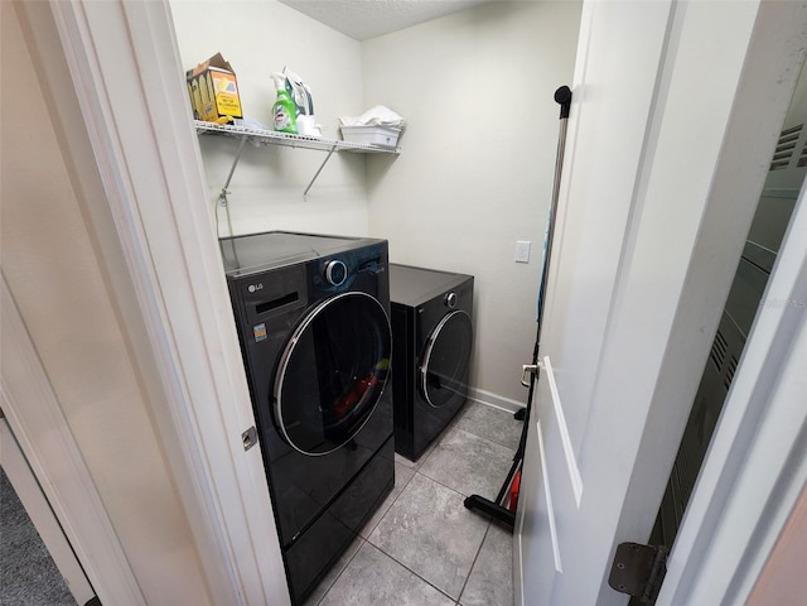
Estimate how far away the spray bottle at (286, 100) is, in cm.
149.7
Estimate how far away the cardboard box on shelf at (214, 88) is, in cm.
122.7
